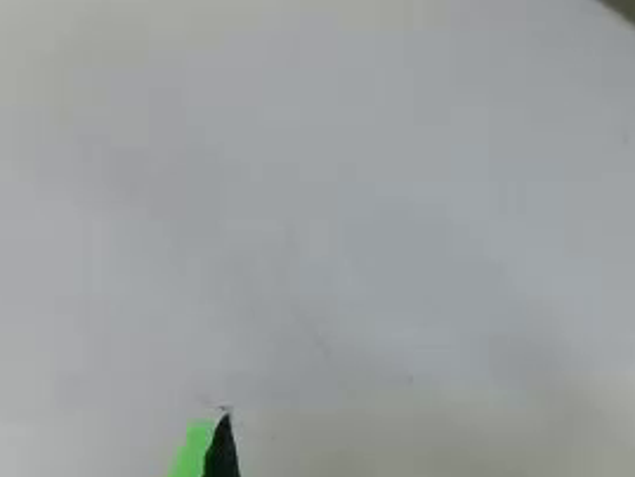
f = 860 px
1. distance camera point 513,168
25.4 centimeters
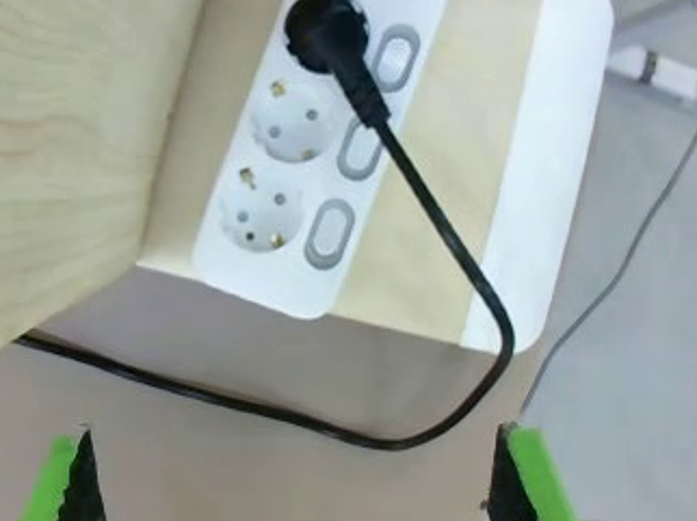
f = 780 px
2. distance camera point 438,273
39.2 centimeters
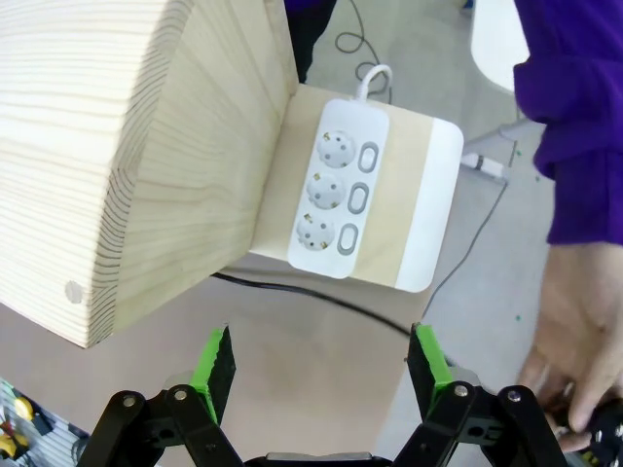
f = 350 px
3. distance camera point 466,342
138.8 centimeters
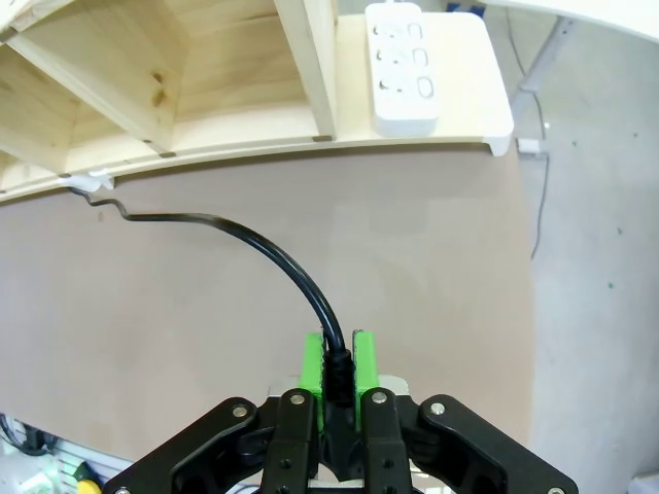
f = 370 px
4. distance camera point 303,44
23.5 centimeters
